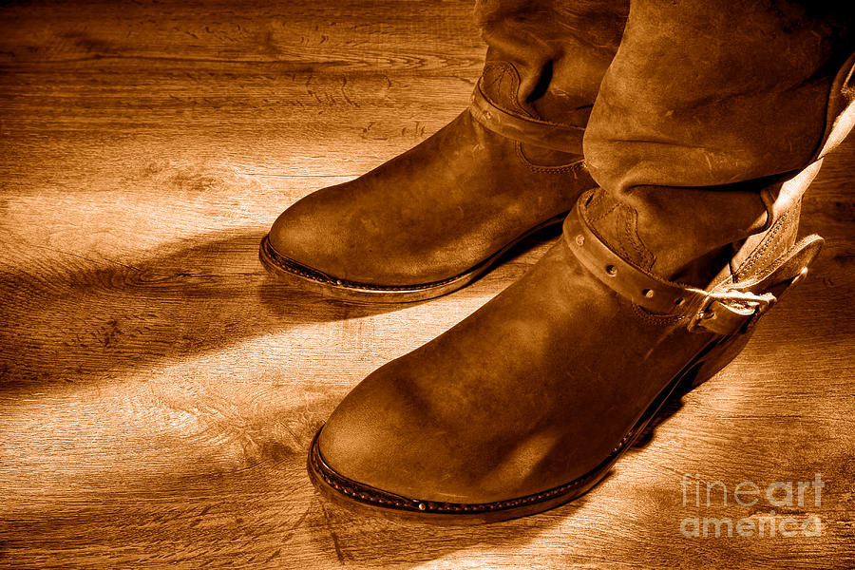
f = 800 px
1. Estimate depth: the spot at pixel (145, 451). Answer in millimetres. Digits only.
495
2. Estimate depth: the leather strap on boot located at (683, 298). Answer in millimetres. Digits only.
430
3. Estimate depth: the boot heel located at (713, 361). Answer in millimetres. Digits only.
490
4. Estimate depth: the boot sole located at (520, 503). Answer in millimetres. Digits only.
458
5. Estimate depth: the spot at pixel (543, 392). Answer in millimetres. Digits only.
452
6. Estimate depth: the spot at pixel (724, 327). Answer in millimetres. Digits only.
452
